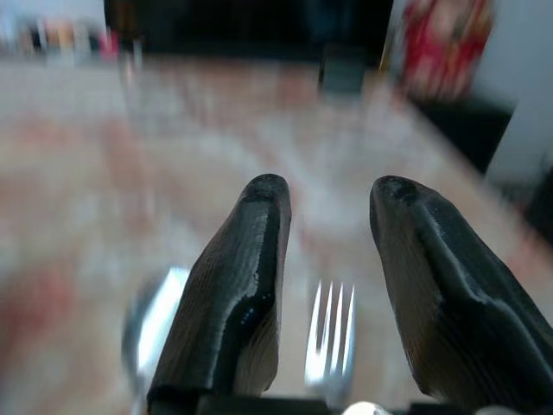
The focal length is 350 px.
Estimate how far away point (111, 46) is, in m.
0.89
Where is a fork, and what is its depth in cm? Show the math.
Location: (330, 344)
Endpoints: (308, 341), (354, 347)
Apparent size = √((354 − 308)² + (347 − 341)²) = 46 px
Real size ≈ 2.4 cm
Depth = focal length × real size / apparent size = 350 × 2.4 / 46 = 18.3 cm
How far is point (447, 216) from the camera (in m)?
0.07
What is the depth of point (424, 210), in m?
0.07
